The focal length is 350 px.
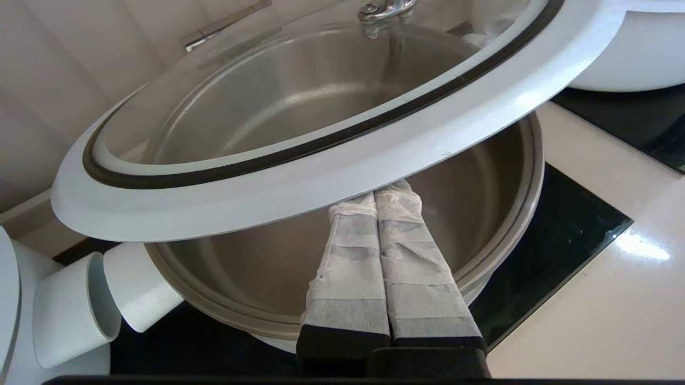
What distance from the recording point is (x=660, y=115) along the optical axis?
0.39 metres

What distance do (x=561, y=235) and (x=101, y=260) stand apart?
0.41 meters

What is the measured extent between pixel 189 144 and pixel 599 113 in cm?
45.2

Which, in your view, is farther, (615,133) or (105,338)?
(615,133)

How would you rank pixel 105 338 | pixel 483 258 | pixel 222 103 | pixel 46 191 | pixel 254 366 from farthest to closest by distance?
pixel 46 191
pixel 222 103
pixel 254 366
pixel 105 338
pixel 483 258

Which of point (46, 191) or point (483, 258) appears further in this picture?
point (46, 191)

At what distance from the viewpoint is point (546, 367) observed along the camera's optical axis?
27.1 centimetres

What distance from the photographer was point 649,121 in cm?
38.5

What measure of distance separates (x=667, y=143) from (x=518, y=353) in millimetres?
288

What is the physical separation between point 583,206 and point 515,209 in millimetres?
178

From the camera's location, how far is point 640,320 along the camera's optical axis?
0.28 m

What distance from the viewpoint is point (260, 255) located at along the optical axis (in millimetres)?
338

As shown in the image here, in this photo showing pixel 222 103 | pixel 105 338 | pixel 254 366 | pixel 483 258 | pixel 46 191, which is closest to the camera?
pixel 483 258

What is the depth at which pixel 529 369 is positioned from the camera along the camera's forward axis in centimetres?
27.2

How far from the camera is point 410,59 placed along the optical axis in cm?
35.6

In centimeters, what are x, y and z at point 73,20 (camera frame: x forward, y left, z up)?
(35.4, 27.8, 18.3)

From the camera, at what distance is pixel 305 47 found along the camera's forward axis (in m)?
0.38

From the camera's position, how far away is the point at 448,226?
32.5cm

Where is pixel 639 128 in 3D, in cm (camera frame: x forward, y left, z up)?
(38.2, -32.9, 7.7)

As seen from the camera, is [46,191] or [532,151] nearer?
[532,151]

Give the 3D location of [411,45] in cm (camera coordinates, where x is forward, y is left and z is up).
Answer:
(35.1, -6.9, 15.5)

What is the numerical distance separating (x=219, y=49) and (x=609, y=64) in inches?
16.51

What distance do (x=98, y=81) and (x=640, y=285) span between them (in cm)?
58.6
